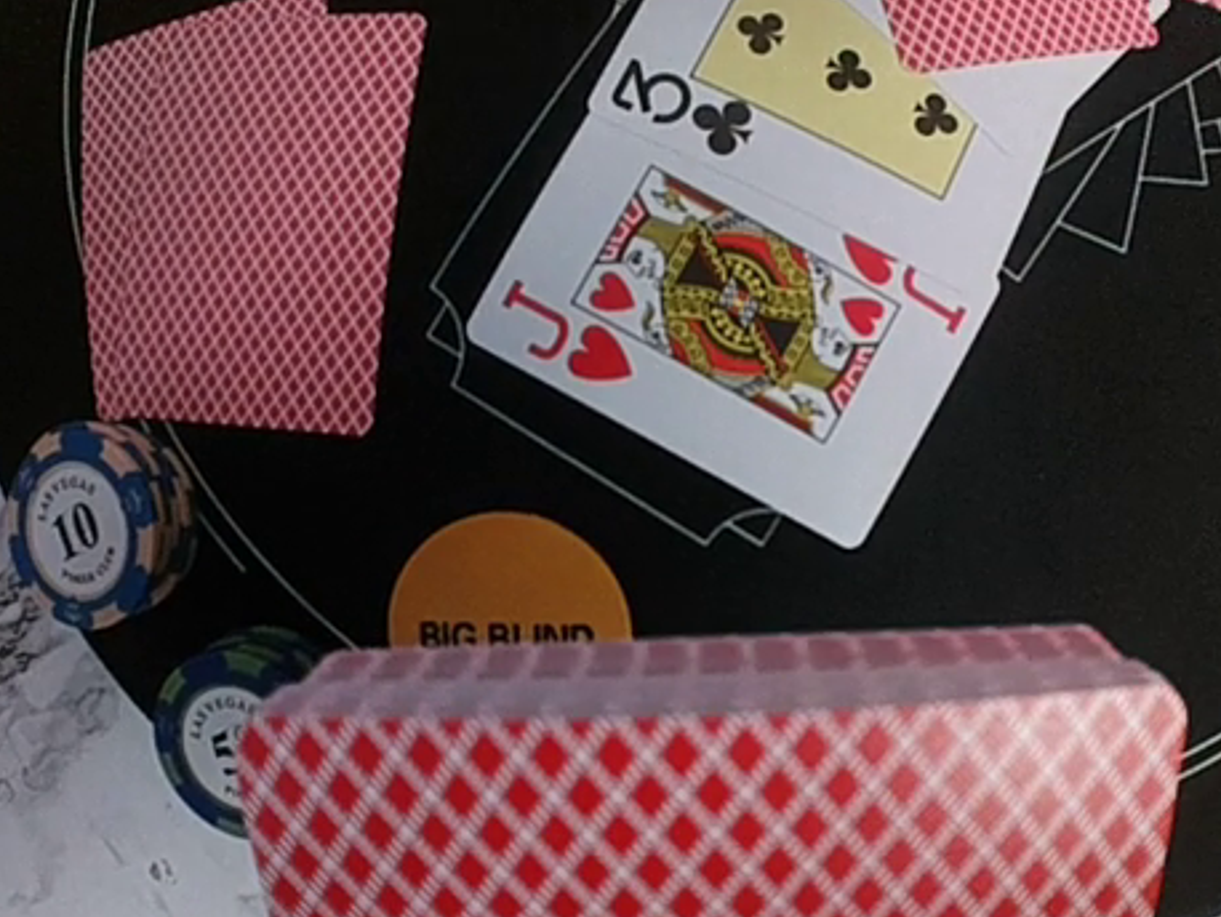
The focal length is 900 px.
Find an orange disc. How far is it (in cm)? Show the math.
Location: (502, 574)
Edge pixels: (398, 582), (612, 574)
Size in pixels = √((612 - 398)² + (582 - 574)²) = 214 px
True size ≈ 4.3 cm
Depth = focal length × true size / size in pixels = 900 × 4.3 / 214 = 18.1 cm
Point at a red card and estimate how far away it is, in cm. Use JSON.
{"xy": [803, 881], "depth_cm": 5.3}
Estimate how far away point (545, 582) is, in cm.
17.1
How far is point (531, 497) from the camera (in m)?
0.17
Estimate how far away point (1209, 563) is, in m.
0.18
